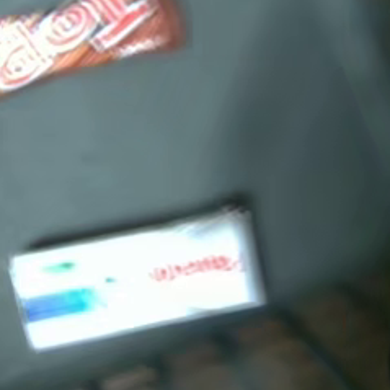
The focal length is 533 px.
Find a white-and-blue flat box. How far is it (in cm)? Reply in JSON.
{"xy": [137, 276], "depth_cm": 28.8}
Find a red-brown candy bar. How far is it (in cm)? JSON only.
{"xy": [12, 45], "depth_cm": 30.9}
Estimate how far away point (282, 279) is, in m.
0.30
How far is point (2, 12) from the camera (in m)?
0.31
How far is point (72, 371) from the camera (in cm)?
30.2
